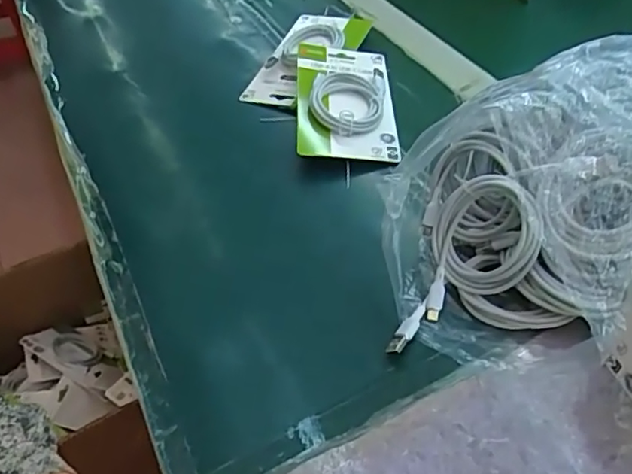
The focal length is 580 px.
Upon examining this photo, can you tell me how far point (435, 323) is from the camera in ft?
1.41

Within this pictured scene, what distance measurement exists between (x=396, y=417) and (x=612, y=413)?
0.14 metres

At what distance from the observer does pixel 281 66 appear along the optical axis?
2.208 ft

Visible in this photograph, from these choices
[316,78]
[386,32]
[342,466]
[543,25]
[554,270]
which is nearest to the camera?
[342,466]

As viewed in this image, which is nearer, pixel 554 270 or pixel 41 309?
pixel 554 270

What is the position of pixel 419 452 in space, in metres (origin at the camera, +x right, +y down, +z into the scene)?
(0.065, 0.135, 0.363)

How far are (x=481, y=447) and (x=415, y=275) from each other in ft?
0.47

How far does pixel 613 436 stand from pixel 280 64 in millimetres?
505

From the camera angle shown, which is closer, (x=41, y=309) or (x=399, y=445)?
(x=399, y=445)

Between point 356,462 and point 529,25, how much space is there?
2.592 feet

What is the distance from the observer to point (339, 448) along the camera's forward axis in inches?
14.63

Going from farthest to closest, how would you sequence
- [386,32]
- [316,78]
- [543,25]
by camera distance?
[543,25]
[386,32]
[316,78]

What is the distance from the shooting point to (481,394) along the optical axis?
15.13 inches

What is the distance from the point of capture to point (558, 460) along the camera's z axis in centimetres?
35.3

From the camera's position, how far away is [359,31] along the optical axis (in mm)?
698

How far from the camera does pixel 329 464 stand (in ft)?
1.20

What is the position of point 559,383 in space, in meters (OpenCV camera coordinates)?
(0.163, 0.098, 0.388)

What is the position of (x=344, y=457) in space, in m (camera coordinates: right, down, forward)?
(0.018, 0.140, 0.369)

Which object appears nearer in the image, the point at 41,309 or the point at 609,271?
the point at 609,271

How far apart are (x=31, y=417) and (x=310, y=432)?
0.552ft

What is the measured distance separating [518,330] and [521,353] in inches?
0.76

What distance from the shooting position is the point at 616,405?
37.3cm

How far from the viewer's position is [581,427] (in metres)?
0.37
